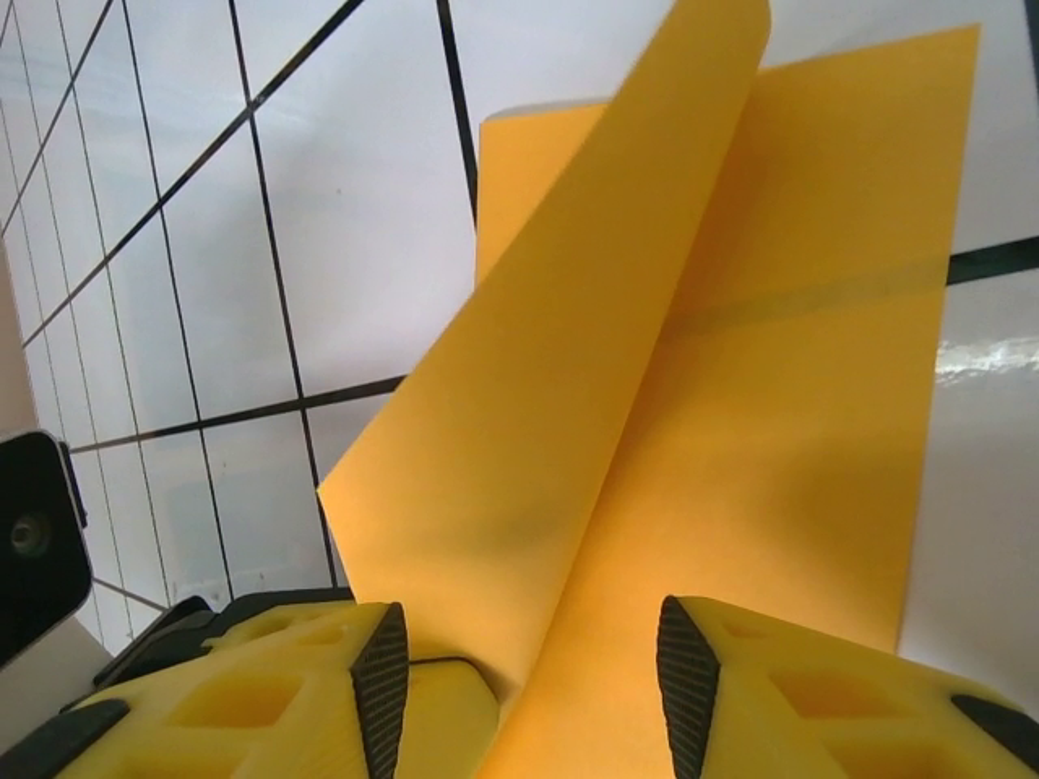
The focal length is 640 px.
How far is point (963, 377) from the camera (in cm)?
8.5
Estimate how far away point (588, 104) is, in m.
0.120
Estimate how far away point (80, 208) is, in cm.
37.6
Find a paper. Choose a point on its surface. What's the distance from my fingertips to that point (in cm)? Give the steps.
Where the fingertips would meet: at (533, 632), depth: about 9.3 cm
Paper: at (763, 461), depth: about 10.6 cm
Ahead = object depth - fingertip depth = 10.6 - 9.3 = 1.3 cm
Right of the fingertips: about 3.8 cm
Down from the fingertips: about -2.4 cm
Total distance = sqrt(ahead^2 + right^2 + down^2) = sqrt(1.3^2 + 3.8^2 + (-2.4)^2) = 4.7 cm
